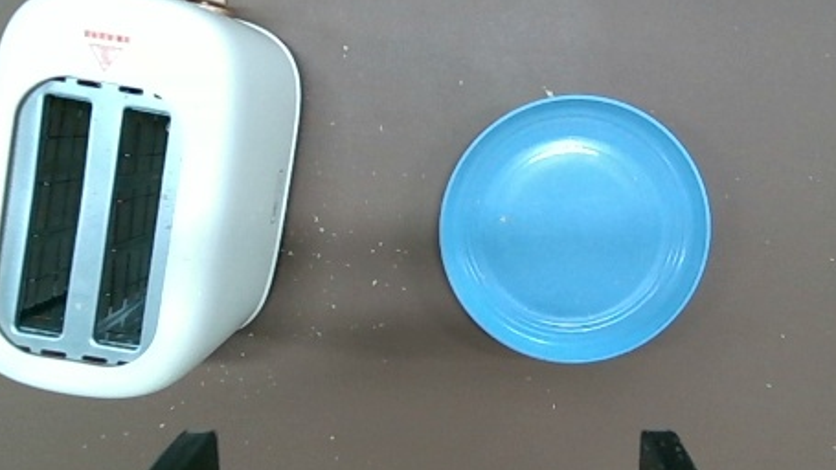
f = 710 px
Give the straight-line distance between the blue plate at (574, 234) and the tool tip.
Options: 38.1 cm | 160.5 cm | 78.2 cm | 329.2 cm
38.1 cm
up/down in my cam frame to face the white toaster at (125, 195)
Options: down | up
up
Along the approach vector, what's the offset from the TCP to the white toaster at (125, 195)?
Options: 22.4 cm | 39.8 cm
22.4 cm
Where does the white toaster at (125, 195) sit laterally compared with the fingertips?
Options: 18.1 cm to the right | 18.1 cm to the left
18.1 cm to the left
